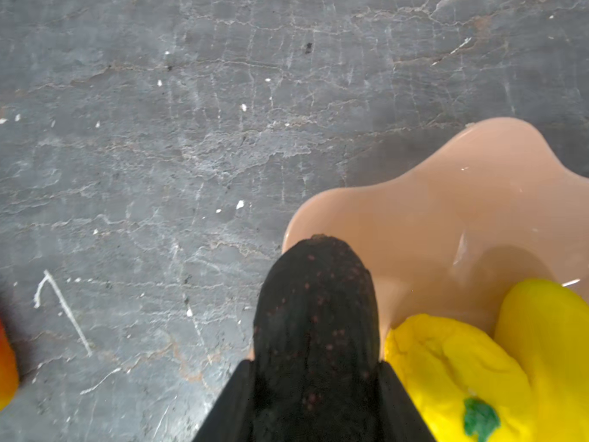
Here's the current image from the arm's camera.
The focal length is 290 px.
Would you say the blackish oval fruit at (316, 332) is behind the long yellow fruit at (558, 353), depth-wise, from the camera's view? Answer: No
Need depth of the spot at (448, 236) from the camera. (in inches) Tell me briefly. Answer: Roughly 6.2 inches from the viewpoint.
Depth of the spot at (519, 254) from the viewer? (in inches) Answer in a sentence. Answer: I'd say 6.0 inches.
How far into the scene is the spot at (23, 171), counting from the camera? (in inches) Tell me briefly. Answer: Roughly 9.6 inches.
